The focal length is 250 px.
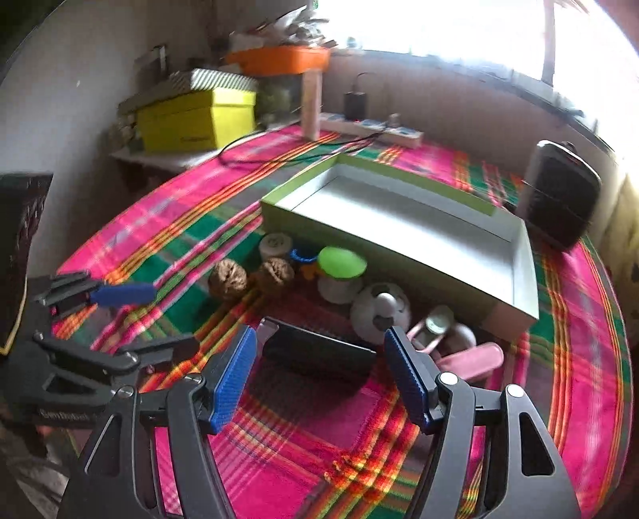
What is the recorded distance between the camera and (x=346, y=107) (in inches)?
17.80

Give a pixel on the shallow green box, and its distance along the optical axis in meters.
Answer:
(515,263), 0.193 meters

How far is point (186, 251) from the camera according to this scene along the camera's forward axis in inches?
8.49

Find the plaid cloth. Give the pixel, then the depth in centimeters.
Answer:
[319,430], 11.5 centimeters

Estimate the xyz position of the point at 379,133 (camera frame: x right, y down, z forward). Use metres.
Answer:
(0.118, -0.256, 0.411)

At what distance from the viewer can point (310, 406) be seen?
12.5 cm

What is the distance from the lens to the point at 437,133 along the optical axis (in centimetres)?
51.5

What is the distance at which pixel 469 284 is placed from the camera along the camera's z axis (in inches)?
5.44

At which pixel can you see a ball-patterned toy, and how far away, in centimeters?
[381, 313], 14.8 centimeters

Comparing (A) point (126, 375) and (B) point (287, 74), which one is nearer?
(A) point (126, 375)

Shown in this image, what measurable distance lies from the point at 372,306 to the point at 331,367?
0.160 ft

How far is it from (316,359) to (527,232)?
0.328 m

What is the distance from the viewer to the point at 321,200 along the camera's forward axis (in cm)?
26.6

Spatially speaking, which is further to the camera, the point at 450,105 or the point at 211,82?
the point at 450,105

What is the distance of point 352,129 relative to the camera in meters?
0.457

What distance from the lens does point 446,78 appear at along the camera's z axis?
1.354ft

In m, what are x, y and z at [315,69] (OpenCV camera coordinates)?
(-0.004, -0.347, 0.327)

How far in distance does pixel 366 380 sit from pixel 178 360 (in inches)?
4.25

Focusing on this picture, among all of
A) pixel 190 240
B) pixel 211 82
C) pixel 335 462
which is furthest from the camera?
pixel 211 82

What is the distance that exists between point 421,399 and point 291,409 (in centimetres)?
8.4
